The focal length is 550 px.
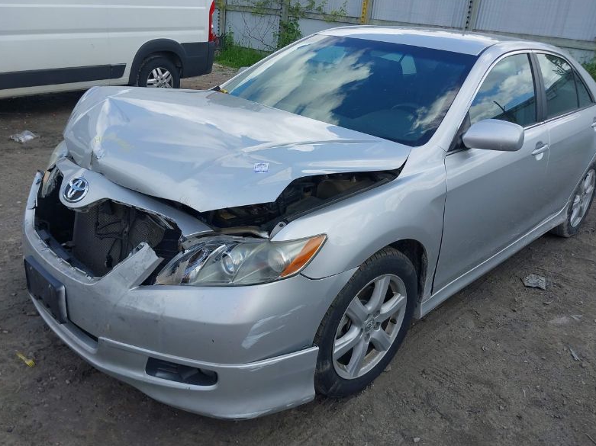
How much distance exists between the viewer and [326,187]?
2.72 meters

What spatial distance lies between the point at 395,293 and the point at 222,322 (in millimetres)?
1051

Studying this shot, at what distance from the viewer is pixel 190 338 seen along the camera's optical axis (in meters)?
2.03

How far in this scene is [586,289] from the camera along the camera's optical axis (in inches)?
158

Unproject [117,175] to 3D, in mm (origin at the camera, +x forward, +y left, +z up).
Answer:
(2344, 769, 201)

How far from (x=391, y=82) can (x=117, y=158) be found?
1.61 m

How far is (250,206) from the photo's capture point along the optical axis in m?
2.44

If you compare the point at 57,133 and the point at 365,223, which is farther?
the point at 57,133

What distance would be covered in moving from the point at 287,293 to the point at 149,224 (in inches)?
29.7

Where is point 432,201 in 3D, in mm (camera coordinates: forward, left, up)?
(2663, -646, 103)

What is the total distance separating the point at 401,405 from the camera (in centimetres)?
268

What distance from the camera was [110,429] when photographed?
2363 mm

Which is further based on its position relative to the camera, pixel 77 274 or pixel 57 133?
pixel 57 133

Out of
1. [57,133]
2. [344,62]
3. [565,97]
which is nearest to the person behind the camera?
[344,62]

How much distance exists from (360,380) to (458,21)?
352 inches

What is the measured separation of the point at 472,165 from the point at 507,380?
1.16 m

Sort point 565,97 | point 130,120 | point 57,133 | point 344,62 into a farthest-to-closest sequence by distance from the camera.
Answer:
point 57,133
point 565,97
point 344,62
point 130,120

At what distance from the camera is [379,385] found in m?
2.80

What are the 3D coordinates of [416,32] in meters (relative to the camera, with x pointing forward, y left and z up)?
(3.55, -0.76, 1.23)

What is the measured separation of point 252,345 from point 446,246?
129 cm

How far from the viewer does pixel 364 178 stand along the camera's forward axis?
2.61 m

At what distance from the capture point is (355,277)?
232 cm

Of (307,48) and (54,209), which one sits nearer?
(54,209)
